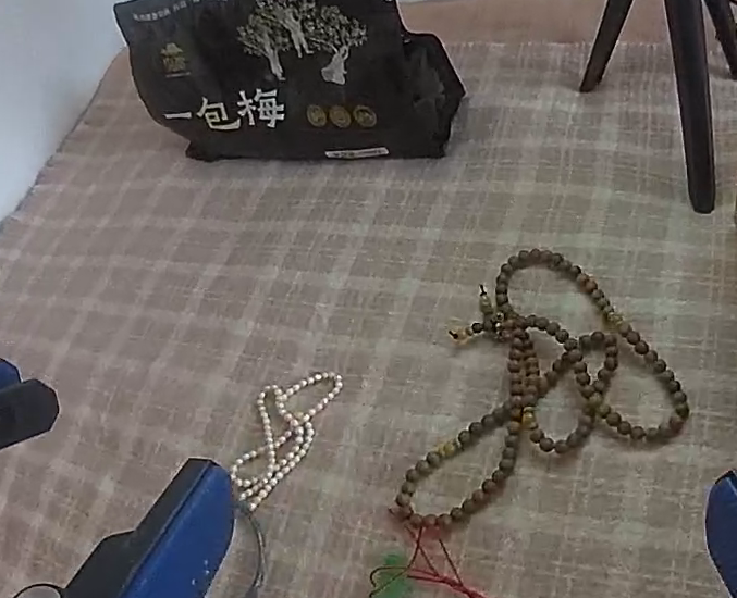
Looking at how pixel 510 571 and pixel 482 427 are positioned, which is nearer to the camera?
pixel 510 571

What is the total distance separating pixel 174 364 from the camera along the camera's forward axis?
15.89 inches

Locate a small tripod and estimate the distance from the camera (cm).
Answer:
[687,44], 30.9 cm

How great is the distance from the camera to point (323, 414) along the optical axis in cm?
34.8

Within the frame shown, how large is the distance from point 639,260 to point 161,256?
1.063ft

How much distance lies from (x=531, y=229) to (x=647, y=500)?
0.172 m

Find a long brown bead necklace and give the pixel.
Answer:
[555,385]

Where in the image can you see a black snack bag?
(296, 70)

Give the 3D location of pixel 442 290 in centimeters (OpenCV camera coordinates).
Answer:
(4.1, -0.4, 36.9)

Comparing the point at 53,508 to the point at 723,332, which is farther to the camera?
the point at 53,508

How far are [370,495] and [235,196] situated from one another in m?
0.261

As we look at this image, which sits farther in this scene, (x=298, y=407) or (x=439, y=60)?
(x=439, y=60)

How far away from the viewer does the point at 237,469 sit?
1.134 feet

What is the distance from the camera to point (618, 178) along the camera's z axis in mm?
376

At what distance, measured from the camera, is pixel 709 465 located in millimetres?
259

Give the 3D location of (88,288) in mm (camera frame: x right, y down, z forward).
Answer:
(-213, -7, 477)

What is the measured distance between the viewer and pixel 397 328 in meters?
0.364

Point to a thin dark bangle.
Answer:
(240, 571)

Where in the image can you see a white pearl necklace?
(281, 435)

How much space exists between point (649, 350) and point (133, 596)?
0.272 m

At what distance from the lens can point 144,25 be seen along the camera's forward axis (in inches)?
17.65

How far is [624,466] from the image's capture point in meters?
0.275
